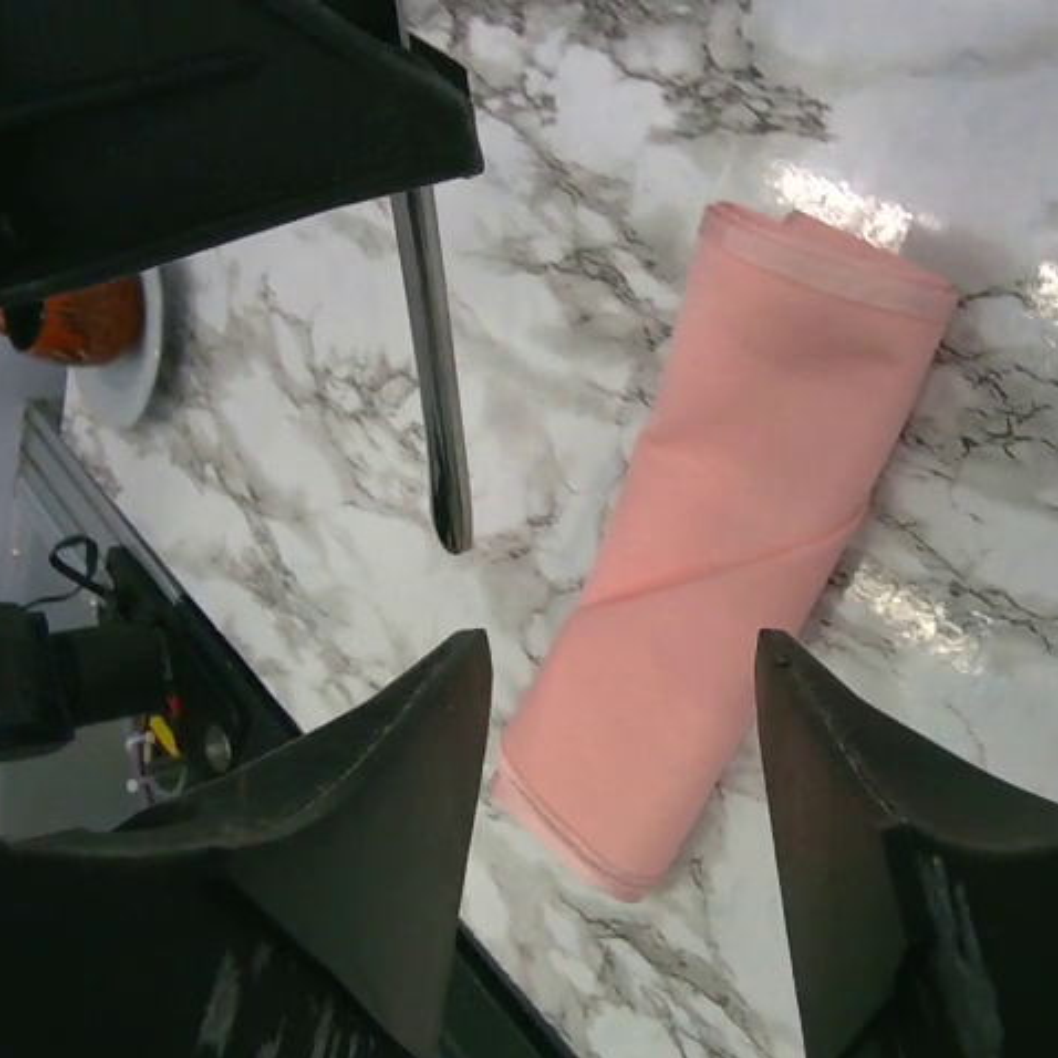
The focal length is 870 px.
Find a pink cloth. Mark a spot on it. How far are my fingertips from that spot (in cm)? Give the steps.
Where the fingertips would meet: at (621, 651), depth ~ 14.9 cm
Pink cloth: at (811, 330), depth ~ 25.1 cm
Forward = object depth - fingertip depth = 25.1 - 14.9 = 10.2 cm
Right of the fingertips ~ 5.1 cm
Down from the fingertips ~ -7.9 cm
Total distance = sqrt(forward**2 + right**2 + down**2) = sqrt(10.2**2 + 5.1**2 + (-7.9)**2) = 13.9 cm
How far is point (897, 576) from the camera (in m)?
0.272
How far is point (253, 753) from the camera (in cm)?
52.8
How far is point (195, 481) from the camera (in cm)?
54.6
